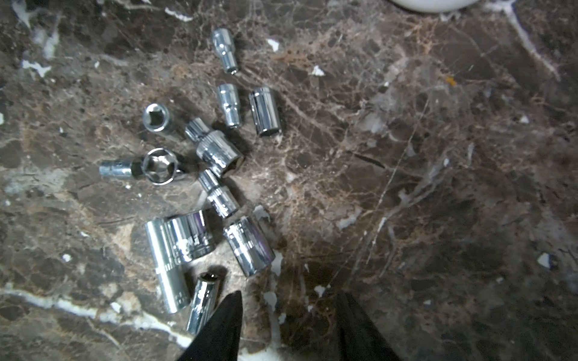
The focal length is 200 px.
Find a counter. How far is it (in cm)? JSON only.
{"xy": [437, 187], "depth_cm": 10.6}
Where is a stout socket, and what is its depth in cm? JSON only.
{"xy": [249, 247], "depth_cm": 9.5}
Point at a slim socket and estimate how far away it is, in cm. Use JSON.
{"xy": [201, 303], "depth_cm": 10.1}
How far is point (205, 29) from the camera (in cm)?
11.6
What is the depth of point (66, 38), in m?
0.120
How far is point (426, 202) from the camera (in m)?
0.106
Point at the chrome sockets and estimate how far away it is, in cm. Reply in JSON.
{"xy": [218, 152], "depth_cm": 9.7}
